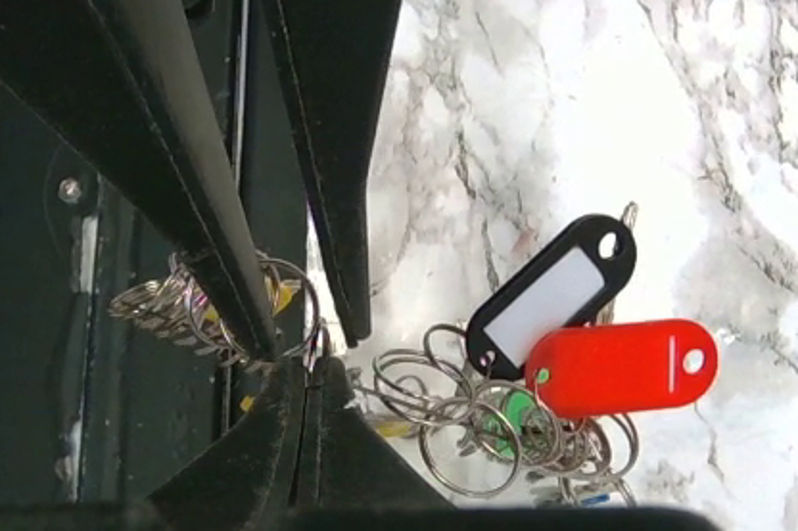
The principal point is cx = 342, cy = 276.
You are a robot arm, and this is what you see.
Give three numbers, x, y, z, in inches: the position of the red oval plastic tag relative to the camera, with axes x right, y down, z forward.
(2.5, 0.8, 6.8)
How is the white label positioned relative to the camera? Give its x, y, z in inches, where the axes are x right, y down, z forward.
(1.9, 0.1, 6.9)
